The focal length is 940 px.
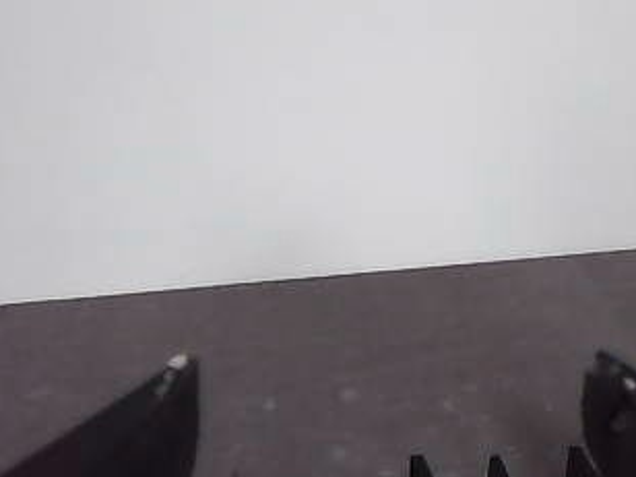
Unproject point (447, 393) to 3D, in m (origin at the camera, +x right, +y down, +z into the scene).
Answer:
(0.106, 0.127, 0.771)

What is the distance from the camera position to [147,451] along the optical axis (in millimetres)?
111

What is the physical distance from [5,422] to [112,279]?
197mm

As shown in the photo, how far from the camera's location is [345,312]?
88.4 centimetres

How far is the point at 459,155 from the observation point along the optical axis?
2.975ft

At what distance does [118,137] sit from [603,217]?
492 millimetres

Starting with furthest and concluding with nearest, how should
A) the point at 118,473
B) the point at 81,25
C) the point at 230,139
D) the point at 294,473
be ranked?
the point at 230,139
the point at 81,25
the point at 294,473
the point at 118,473

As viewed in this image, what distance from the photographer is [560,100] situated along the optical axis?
2.924 feet

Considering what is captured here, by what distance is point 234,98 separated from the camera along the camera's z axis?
857 mm

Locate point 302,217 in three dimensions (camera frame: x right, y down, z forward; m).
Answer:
(-0.015, -0.020, 0.919)

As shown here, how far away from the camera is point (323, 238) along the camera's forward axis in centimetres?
93.2

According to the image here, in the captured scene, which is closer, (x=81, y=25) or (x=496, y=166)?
(x=81, y=25)

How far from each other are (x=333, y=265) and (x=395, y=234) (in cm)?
7.0

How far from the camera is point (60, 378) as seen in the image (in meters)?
0.813

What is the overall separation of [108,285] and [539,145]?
44.3 cm

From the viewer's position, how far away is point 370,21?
2.749 ft

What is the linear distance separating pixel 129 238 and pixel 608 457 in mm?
819

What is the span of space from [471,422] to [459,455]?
0.041 metres

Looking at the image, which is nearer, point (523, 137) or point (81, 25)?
point (81, 25)

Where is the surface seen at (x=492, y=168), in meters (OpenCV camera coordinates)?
(0.173, -0.070, 0.917)

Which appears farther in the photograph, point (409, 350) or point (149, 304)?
point (149, 304)

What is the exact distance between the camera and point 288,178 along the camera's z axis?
2.950 ft

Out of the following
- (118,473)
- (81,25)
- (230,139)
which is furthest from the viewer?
(230,139)
